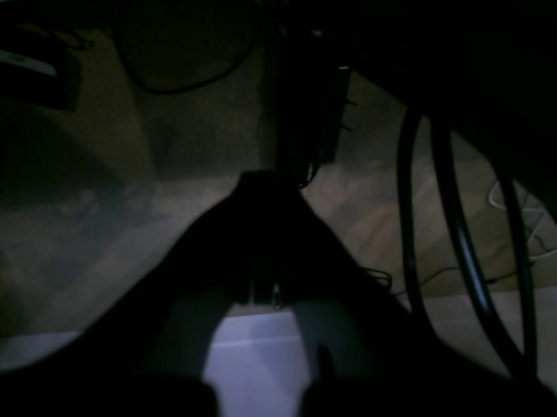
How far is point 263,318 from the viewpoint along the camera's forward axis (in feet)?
3.974

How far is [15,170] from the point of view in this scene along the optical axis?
2.112 feet

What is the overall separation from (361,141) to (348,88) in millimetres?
127

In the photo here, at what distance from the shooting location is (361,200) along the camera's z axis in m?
0.822

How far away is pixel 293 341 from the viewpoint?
117.1 centimetres

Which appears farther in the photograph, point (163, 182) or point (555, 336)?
point (555, 336)

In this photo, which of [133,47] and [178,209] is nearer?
[133,47]

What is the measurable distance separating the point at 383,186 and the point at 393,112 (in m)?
0.202

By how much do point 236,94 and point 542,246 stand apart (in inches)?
44.59

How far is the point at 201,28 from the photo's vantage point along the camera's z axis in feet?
1.666

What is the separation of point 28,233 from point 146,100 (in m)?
0.519

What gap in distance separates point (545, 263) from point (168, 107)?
4.441 ft

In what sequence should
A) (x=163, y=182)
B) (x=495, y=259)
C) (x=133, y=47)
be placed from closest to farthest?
(x=133, y=47), (x=163, y=182), (x=495, y=259)

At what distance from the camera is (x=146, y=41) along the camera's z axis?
511 mm

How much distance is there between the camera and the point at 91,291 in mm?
962

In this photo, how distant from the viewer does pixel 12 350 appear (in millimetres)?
1063

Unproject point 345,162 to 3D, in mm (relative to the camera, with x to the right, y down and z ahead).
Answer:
(152, -105, 733)

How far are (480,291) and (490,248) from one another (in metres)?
1.112

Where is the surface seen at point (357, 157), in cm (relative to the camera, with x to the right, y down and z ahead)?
(17.7, -11.5, 72.6)

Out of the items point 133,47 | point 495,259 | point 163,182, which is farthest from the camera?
point 495,259

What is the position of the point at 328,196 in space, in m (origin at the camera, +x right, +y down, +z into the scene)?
(0.124, -0.031, 0.800)

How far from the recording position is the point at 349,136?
685 millimetres
